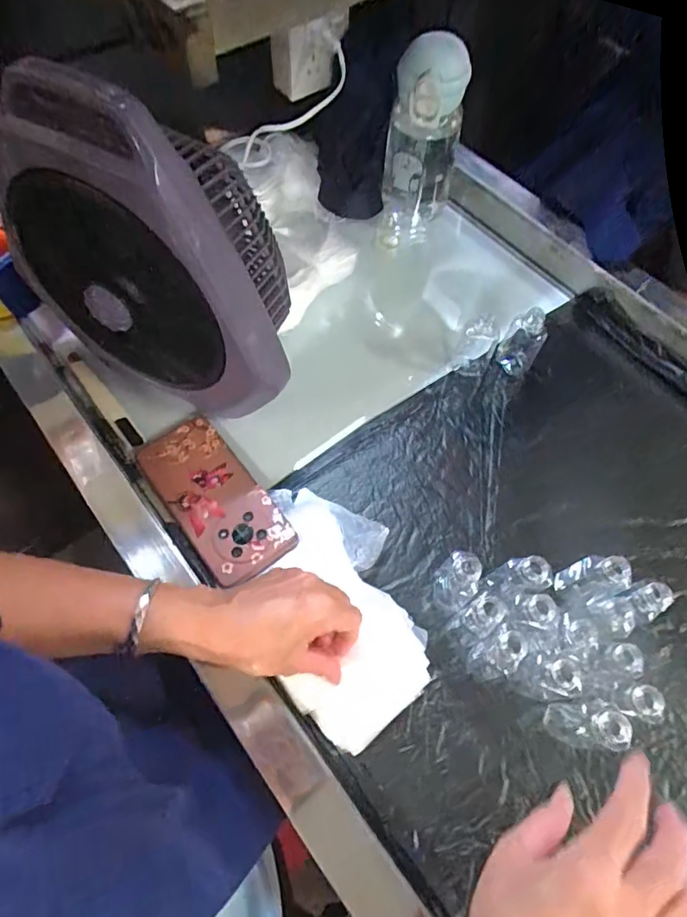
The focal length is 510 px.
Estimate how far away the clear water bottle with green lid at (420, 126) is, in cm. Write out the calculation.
Edge pixels: (441, 30), (409, 239)
Physical size across the line of sight: about 23.9 cm
Apparent size = sqrt((441 - 409)^2 + (239 - 30)^2) = 211 px
Depth = focal length * physical size / apparent size = 510 * 23.9 / 211 = 57.8 cm
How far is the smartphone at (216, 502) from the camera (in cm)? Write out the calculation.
Edge pixels: (167, 430), (264, 572)
Physical size across the line of sight: about 15.4 cm
Apparent size = sqrt((264 - 167)^2 + (572 - 430)^2) = 172 px
Depth = focal length * physical size / apparent size = 510 * 15.4 / 172 = 45.7 cm
